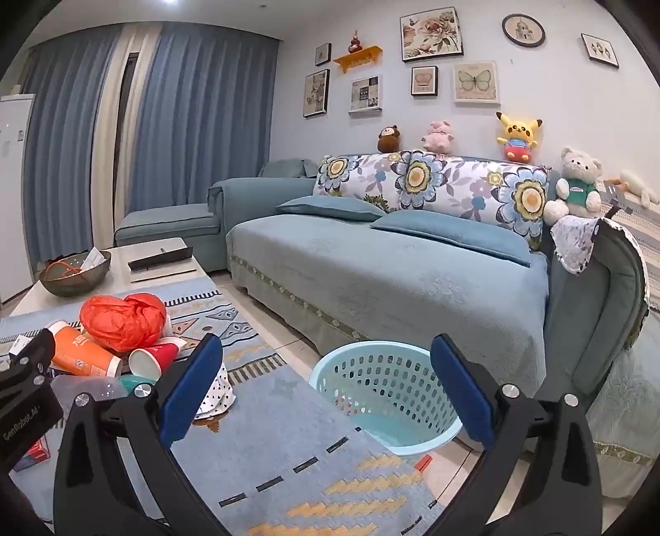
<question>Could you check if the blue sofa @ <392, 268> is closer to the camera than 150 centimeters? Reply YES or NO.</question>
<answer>YES</answer>
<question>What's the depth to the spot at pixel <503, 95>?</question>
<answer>approximately 89.9 centimeters</answer>
